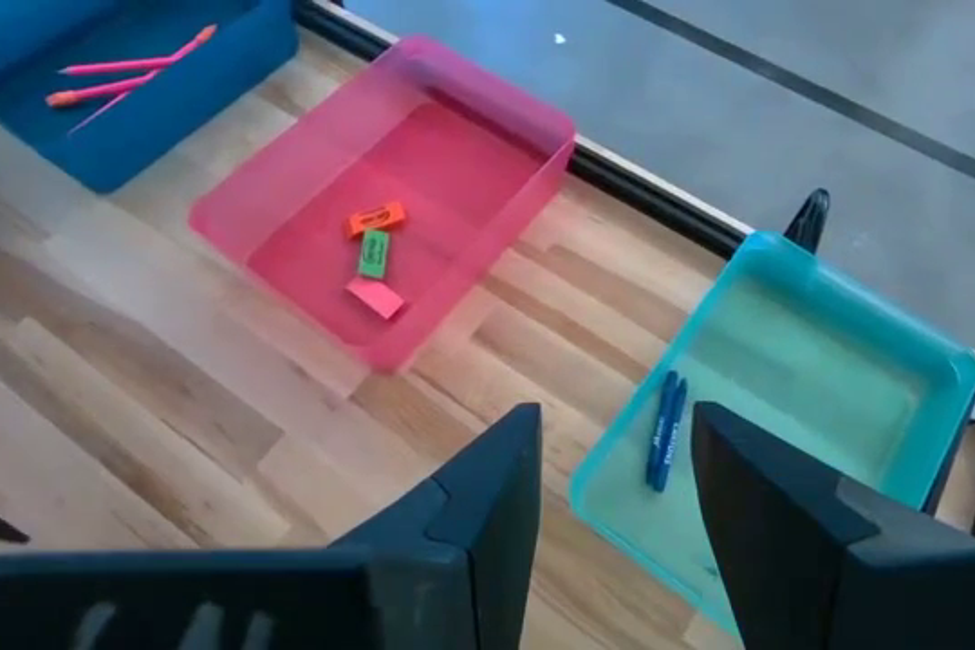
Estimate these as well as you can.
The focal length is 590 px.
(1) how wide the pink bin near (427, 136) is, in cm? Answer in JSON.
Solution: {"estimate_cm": 25.8}
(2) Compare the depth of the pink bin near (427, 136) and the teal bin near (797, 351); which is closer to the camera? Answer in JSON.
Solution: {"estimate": "teal bin"}
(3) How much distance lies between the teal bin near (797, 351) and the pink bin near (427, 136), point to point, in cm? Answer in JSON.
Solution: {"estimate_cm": 38.6}
